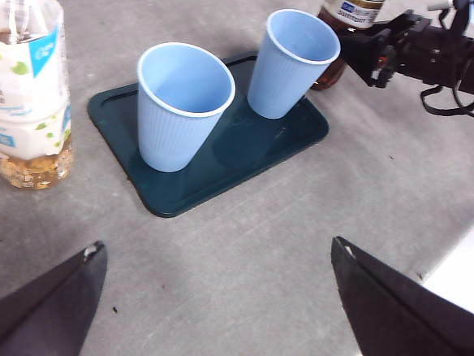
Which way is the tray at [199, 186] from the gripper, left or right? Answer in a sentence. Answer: To reach the tray at [199, 186], the hand has to go left.
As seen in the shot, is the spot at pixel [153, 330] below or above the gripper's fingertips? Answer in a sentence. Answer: In the shot, the spot at pixel [153, 330] is below the gripper's fingertips.
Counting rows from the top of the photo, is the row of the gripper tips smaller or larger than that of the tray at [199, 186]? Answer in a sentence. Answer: The row number is larger for the gripper tips.
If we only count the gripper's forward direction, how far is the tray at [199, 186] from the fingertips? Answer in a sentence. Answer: Looking down the gripper's axis, the fingertips are behind the tray at [199, 186] by 9.6 inches.
